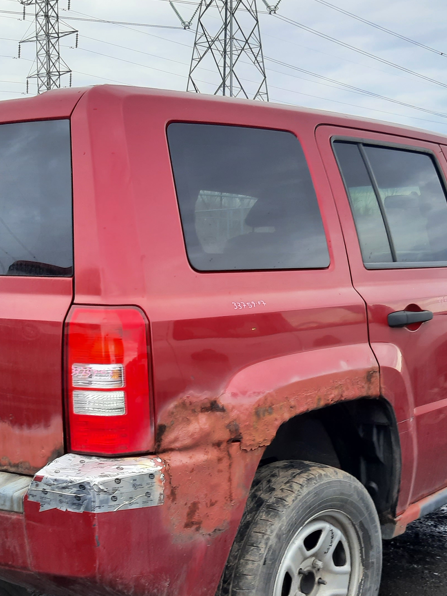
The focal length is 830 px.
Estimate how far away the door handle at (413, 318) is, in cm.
264.4
